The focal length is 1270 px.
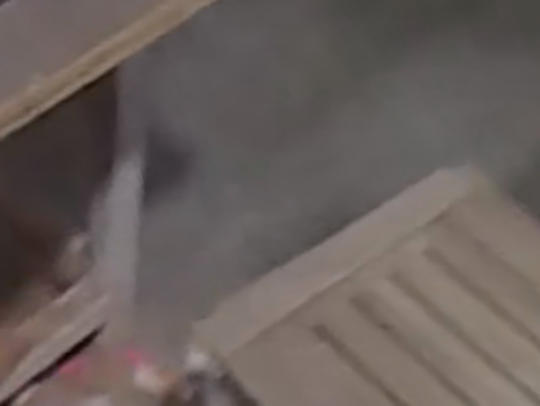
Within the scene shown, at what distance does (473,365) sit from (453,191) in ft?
0.703

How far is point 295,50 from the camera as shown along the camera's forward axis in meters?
2.127

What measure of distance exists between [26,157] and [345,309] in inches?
17.48

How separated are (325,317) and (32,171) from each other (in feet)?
1.424

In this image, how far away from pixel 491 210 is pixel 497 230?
0.110 ft

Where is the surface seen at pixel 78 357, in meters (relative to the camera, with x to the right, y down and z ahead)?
(-0.257, 0.207, 1.692)

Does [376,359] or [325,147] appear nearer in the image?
[376,359]

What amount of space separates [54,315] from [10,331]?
0.070 meters

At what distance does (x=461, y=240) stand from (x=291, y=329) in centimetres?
23.4

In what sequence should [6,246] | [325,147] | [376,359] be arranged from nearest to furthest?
[376,359] < [6,246] < [325,147]

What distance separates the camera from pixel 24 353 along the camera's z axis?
156.1cm

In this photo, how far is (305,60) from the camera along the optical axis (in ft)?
6.989

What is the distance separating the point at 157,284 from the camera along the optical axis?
1769mm

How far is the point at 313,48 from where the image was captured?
6.963ft

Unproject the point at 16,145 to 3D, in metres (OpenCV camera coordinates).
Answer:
(-0.301, -0.068, 1.498)

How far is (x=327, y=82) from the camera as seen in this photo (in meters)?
2.152

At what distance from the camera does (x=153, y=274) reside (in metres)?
1.763

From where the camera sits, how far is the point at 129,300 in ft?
5.486

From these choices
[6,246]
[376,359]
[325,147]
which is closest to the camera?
[376,359]

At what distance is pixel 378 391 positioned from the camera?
126.5cm

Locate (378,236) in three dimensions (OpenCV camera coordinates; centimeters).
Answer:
(11.6, 3.6, 138.2)

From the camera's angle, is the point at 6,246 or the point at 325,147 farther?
the point at 325,147
